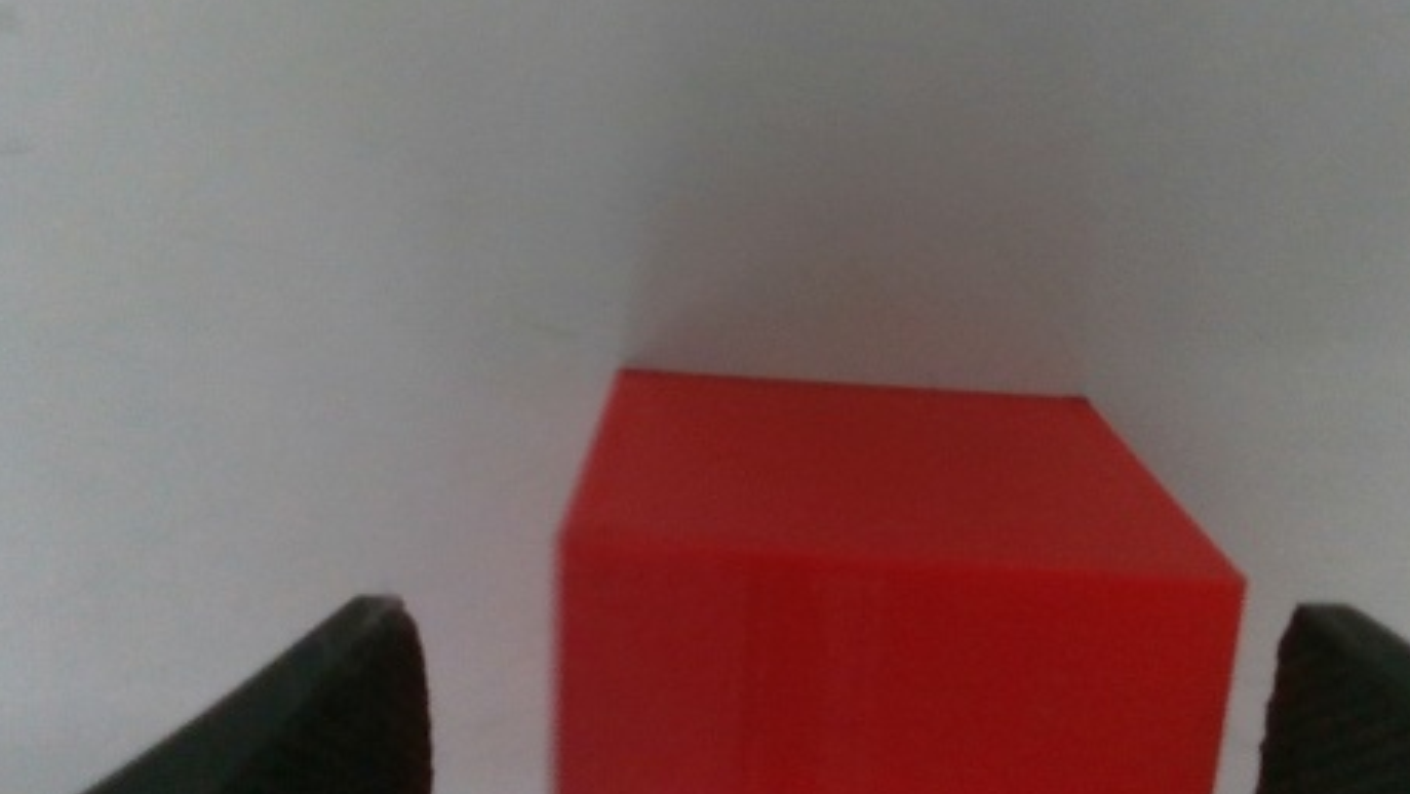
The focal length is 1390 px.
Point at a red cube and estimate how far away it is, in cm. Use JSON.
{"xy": [900, 595], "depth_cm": 10.5}
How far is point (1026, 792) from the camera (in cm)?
10.9
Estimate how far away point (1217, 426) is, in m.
0.151
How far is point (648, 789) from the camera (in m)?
0.108
